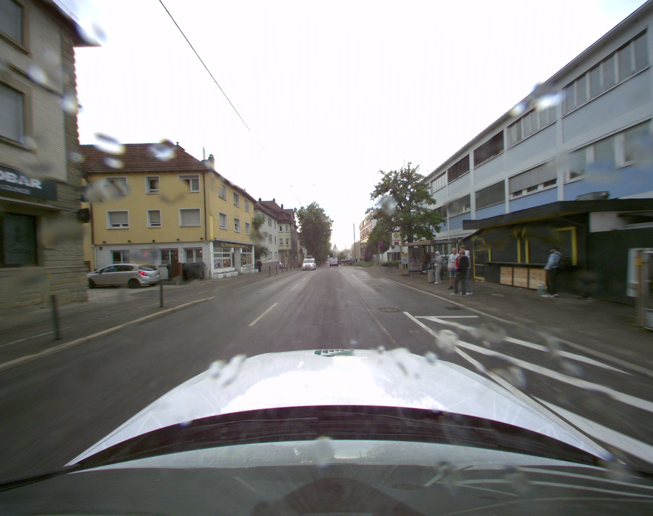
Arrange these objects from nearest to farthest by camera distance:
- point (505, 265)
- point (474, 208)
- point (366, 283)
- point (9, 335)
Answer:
point (9, 335)
point (505, 265)
point (366, 283)
point (474, 208)

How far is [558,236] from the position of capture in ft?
27.9

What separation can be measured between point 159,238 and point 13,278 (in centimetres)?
1352

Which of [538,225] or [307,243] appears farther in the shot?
[307,243]

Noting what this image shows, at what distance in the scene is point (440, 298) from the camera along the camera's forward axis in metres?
8.94

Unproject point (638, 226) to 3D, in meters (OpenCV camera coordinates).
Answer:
(8.93, -0.87, 7.09)

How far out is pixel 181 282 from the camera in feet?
52.7

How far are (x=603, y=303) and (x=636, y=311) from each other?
8.16ft

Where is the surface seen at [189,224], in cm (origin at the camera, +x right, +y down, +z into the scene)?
(-1188, -268, 2056)

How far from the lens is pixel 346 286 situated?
13.5 meters

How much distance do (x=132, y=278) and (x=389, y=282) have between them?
599 inches

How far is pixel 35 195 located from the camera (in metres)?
7.96

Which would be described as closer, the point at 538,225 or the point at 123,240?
the point at 538,225

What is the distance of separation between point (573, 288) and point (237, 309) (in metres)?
11.0

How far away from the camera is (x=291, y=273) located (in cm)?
2819

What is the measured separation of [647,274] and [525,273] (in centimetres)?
494

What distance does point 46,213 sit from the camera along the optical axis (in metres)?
8.69

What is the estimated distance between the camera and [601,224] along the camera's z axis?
747 centimetres

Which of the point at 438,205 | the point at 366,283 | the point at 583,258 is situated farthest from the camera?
the point at 438,205

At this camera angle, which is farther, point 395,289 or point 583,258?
point 395,289

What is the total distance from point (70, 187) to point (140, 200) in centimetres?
1237

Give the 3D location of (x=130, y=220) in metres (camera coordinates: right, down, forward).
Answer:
(-16.62, -2.93, 20.30)

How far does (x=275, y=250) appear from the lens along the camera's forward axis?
4550 centimetres
